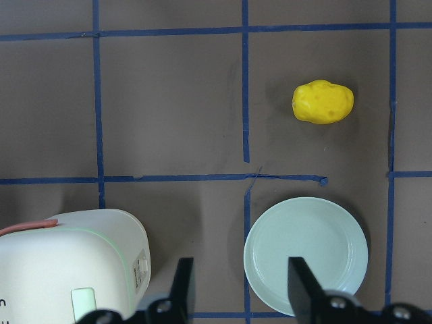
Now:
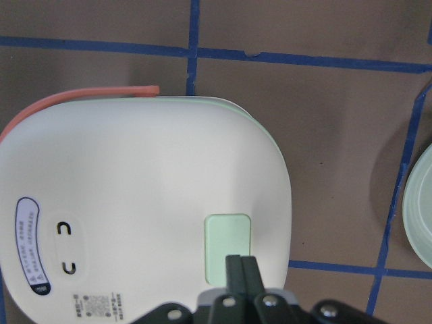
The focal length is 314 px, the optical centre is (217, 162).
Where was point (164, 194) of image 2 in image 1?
[49, 281]
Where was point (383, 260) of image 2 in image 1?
[248, 306]
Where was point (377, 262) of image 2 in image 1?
[244, 308]
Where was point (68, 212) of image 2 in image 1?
[4, 294]
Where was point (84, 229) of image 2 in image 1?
[12, 302]
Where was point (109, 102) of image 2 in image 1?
[25, 235]
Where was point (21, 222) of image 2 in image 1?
out of view
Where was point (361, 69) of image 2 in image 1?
[206, 180]
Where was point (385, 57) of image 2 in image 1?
[220, 172]
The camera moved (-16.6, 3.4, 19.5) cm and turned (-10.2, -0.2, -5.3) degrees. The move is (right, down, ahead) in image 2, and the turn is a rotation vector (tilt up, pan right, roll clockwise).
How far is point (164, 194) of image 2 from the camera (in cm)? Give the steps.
Same point in image 1: (49, 281)
Lens distortion: small
Corrected for the turn = (49, 281) rotated by (10.2, 0.2, 5.3) degrees = (51, 206)
Disparity in x = 51 - 164 = -113 px
Pixels from centre = 51 - 217 = -166 px
Depth = (focal length * move right - pixels from centre * move ahead) / disparity = (314 * (-16.6) - (-166) * 19.5) / (-113) = (-5212.4 - (-3237)) / (-113) = -1975.4 / (-113) = 17.5 cm
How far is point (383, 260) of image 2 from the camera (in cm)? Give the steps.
Same point in image 1: (248, 306)
Lens distortion: small
Corrected for the turn = (248, 306) rotated by (10.2, 0.2, 5.3) degrees = (237, 245)
Disparity in x = 237 - 383 = -146 px
Pixels from centre = 237 - 217 = 20 px
Depth = (focal length * move right - pixels from centre * move ahead) / disparity = (314 * (-16.6) - 20 * 19.5) / (-146) = (-5212.4 - 390) / (-146) = -5602.4 / (-146) = 38.4 cm
